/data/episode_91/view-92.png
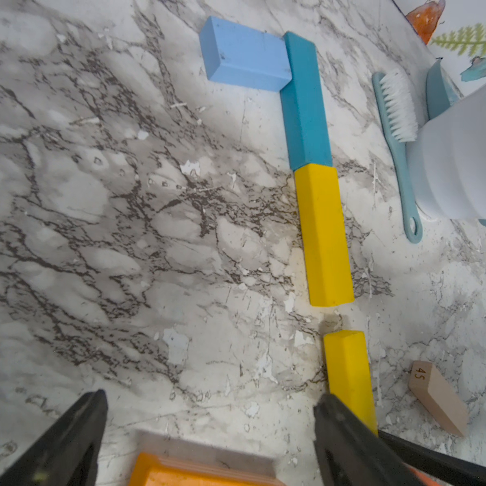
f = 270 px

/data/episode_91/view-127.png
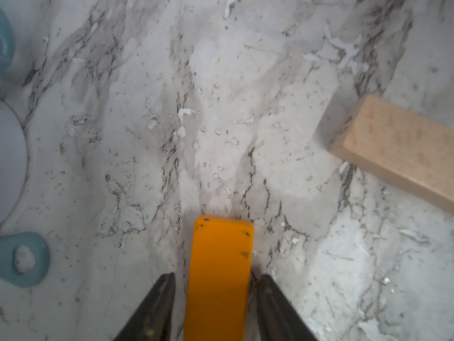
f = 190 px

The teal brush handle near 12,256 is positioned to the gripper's left.
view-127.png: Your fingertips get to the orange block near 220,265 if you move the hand 0 cm to the right, 2 cm up and 1 cm back.
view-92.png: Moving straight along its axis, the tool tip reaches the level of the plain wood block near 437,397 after 9 cm.
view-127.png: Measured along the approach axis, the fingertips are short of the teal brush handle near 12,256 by 2 cm.
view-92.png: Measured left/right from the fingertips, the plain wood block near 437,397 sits 19 cm to the right.
